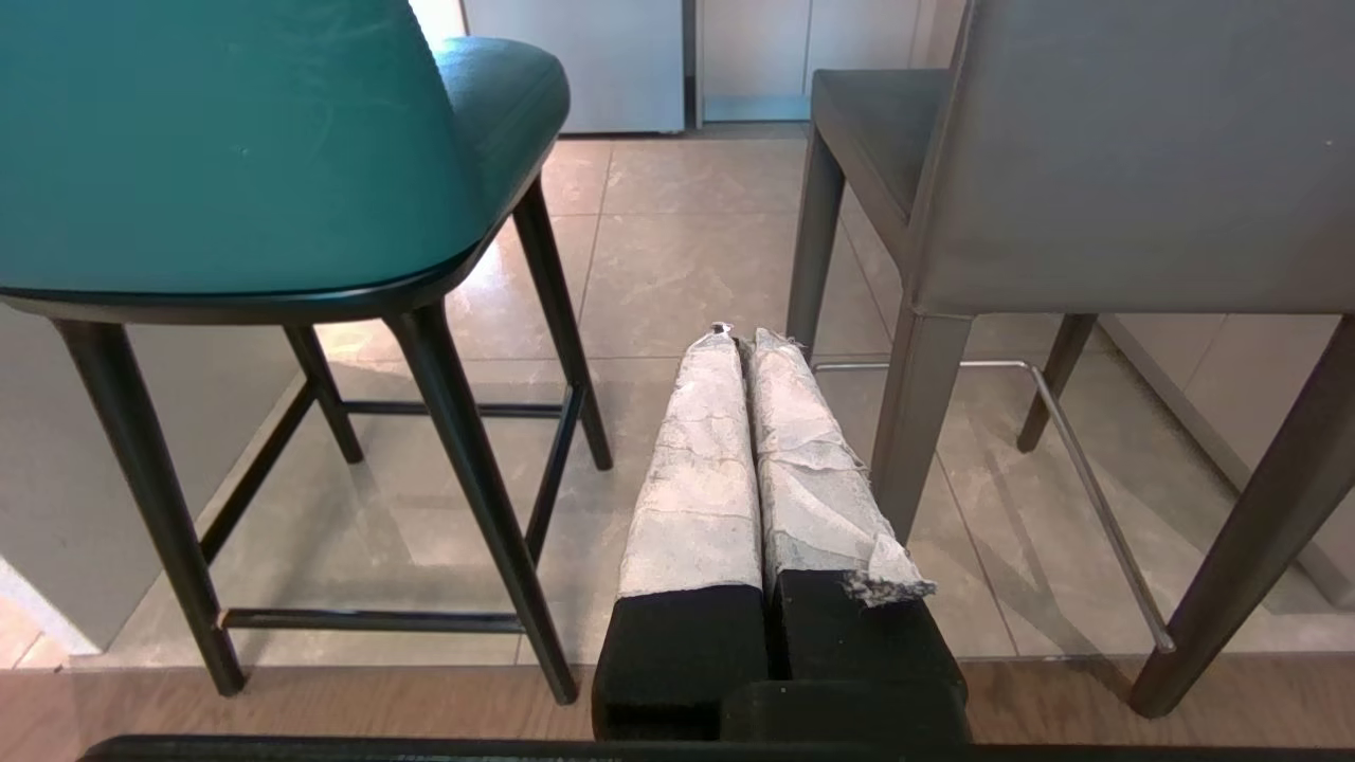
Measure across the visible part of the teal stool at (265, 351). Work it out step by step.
True size ≈ 52.2 cm
Opposite edges: (69, 351), (582, 351)
Apparent size = 582 - 69 = 513 px
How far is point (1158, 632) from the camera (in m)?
0.72
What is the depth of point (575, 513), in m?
1.04
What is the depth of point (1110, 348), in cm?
131.5
